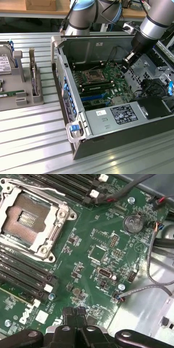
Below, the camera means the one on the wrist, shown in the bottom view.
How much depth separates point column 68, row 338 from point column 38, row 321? 14.0 centimeters
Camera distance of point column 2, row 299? 23.5 centimeters
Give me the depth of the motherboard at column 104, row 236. 24.2 centimeters
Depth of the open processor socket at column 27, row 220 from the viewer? 23.3 centimeters
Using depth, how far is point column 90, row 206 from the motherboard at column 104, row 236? 3.9 centimeters
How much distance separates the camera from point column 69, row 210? 23.6 centimeters
